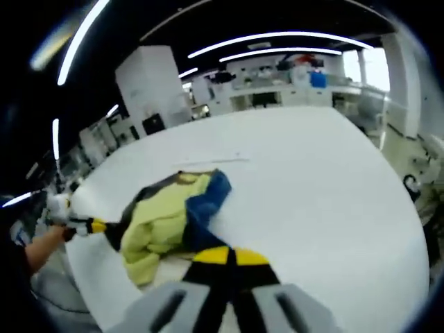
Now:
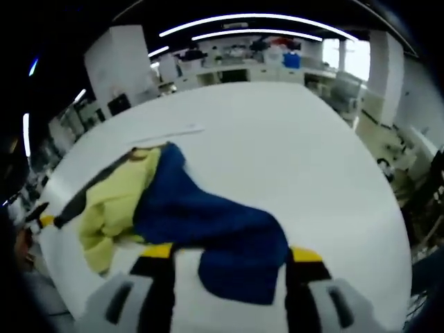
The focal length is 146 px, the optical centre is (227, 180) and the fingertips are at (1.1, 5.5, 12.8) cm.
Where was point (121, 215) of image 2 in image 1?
[172, 233]
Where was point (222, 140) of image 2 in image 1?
[266, 169]
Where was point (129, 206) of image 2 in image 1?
[179, 225]
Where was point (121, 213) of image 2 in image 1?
[172, 231]
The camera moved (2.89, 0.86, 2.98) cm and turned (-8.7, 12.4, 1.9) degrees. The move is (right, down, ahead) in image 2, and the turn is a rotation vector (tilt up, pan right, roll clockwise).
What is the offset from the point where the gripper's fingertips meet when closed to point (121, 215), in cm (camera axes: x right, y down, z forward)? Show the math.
In image 1: (172, 233)
Lens distortion: too large to triangulate
Depth ≈ 16.4 cm
Right of the camera ≈ -15.2 cm
Down from the camera ≈ 5.0 cm
From the fingertips = (right, down, depth) - fingertips = (-15.2, 5.0, 16.4) - (1.1, 5.5, 12.8) = (-16.3, -0.5, 3.6) cm
Between the fingers? no
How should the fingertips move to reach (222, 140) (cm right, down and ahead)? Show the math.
In image 1: (266, 169)
Lens distortion: too large to triangulate
Depth ≈ 32.1 cm
Right of the camera ≈ -1.2 cm
Down from the camera ≈ -9.0 cm
From the fingertips = (right, down, depth) - fingertips = (-1.2, -9.0, 32.1) - (1.1, 5.5, 12.8) = (-2.3, -14.5, 19.3) cm
Between the fingers? no
